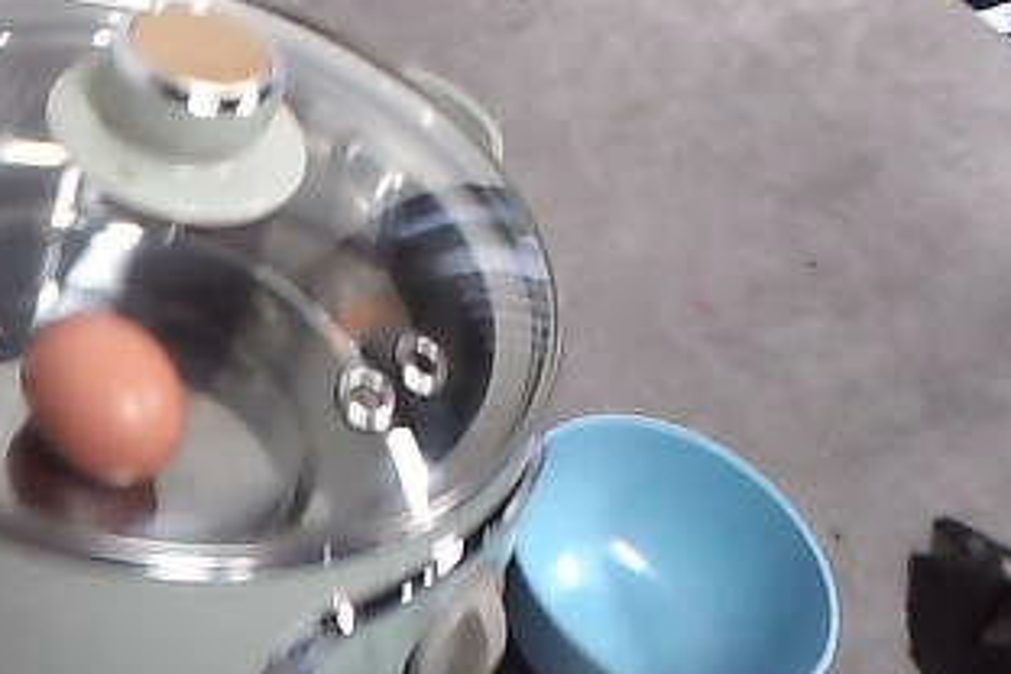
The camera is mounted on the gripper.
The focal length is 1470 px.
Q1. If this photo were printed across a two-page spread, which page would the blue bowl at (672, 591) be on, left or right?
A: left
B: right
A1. B: right

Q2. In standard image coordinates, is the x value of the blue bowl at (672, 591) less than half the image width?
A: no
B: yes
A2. A: no

